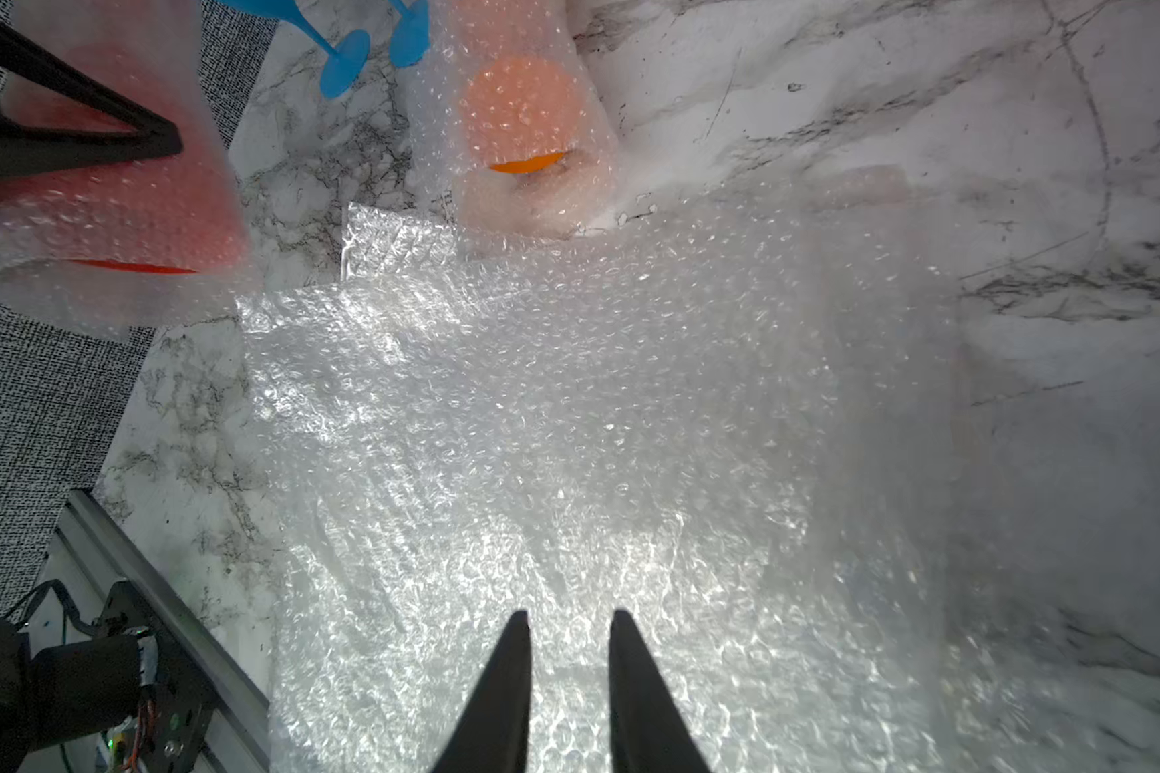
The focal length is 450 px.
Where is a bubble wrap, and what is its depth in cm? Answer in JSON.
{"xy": [503, 102], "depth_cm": 24.0}
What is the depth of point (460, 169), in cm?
23.7
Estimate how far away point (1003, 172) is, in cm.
18.7
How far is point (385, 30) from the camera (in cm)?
47.3
